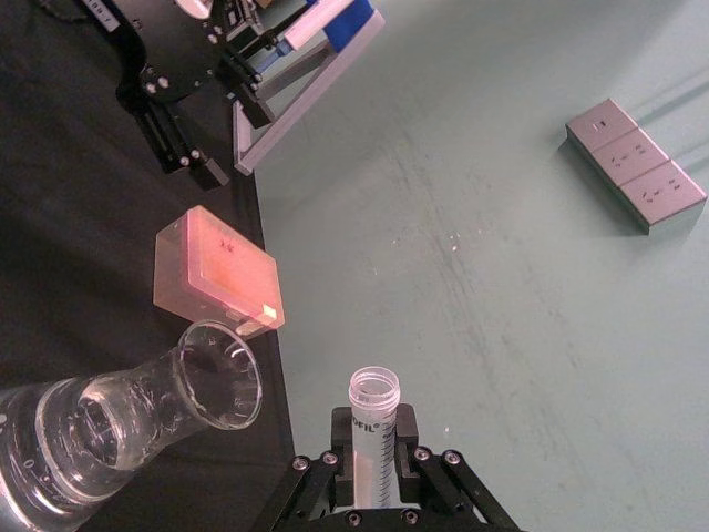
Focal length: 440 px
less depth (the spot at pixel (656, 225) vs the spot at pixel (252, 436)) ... the spot at pixel (252, 436)
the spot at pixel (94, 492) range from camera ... 17.3 cm
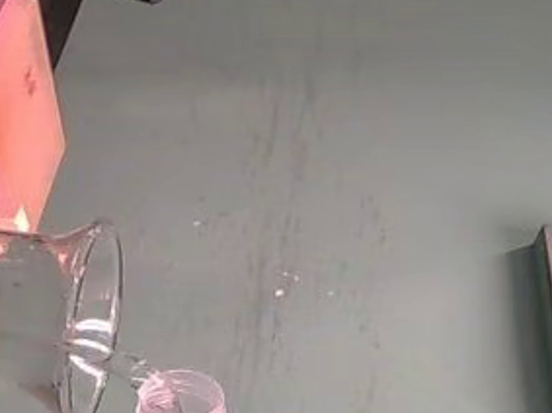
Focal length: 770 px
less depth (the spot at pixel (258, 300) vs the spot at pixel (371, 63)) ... the spot at pixel (258, 300)
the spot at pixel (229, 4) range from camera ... 114.1 cm
